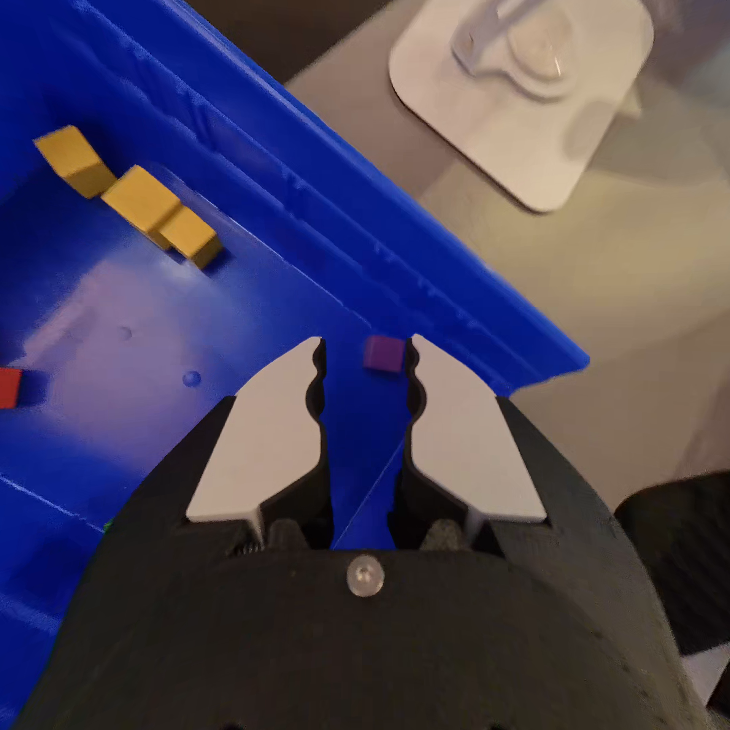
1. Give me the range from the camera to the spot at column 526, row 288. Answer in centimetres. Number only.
23.5
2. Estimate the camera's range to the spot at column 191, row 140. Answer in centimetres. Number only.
14.0
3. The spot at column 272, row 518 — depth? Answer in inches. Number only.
2.5
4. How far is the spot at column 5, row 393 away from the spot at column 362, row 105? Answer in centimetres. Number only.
26.9
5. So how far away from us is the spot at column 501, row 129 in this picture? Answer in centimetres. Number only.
23.1
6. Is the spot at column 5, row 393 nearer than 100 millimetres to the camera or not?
No
